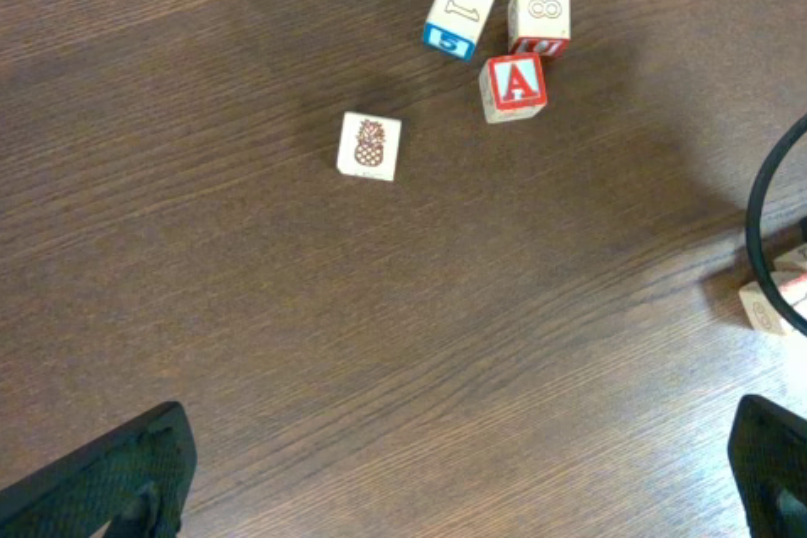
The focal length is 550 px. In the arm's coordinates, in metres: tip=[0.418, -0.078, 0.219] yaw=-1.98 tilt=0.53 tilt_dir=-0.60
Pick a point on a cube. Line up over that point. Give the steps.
Cube: at (461, 5)
Going straight down, the gripper lands at: (420, 317)
Error right in the picture ≈ 0.019 m
Error up in the picture ≈ 0.173 m
Picture right, in the arm's axes = (cos(yaw), sin(yaw)) = (cos(-1.98), sin(-1.98)) = (-0.398, -0.917)
Picture up, in the arm's axes = (-sin(yaw), cos(yaw)) = (0.917, -0.398)
Move = error right · picture right + error up · picture up = 0.019 · (-0.398, -0.917) + 0.173 · (0.917, -0.398) = (0.151, -0.086) m
New position = tip + move = (0.418, -0.078) + (0.151, -0.086) = (0.569, -0.164) m
Distance to move = √(0.151² + (-0.086)²) = 0.174 m
Lined up to begin with (within 0.02 m)? 0.174 ≥ 0.02, so no
